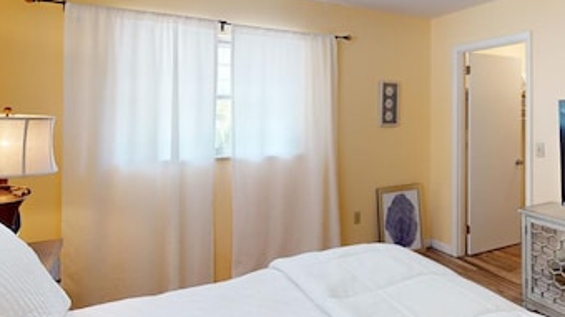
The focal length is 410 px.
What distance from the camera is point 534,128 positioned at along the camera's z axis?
2.87 metres

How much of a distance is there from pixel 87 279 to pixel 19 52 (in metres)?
1.47

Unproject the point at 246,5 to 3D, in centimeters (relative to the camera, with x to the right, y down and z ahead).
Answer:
(-26, -121, 321)

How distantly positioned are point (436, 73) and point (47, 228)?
3354 mm

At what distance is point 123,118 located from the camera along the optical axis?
2995 mm

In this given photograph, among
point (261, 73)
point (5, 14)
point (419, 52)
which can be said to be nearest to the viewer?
point (5, 14)

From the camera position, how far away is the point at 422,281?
161 cm

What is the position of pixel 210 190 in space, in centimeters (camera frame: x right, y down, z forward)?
(-48, 21, 321)

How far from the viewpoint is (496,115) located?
145 inches

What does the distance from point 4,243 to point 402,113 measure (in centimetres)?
318

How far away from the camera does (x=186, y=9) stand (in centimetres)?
309

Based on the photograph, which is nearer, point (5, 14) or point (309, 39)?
point (5, 14)

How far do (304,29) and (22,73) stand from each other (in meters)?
1.91

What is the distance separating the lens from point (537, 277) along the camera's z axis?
2.54 meters

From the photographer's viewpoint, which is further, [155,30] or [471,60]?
[471,60]

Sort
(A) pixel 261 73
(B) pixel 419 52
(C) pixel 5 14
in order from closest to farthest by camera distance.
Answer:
(C) pixel 5 14 → (A) pixel 261 73 → (B) pixel 419 52

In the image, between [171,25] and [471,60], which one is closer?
[171,25]

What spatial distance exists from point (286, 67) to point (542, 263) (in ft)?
7.70

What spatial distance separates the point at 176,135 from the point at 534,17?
2.82m

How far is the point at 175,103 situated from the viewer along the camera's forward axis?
10.0 ft

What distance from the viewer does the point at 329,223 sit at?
3562 mm

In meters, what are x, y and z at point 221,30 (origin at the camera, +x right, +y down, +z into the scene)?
(-0.43, -0.98, 3.16)

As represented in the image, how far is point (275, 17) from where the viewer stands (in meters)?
3.30
